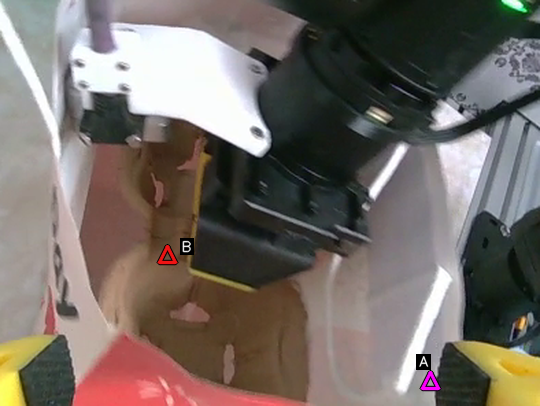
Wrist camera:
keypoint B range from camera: 283 millimeters
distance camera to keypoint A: 191 millimeters
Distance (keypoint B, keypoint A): 146 millimeters
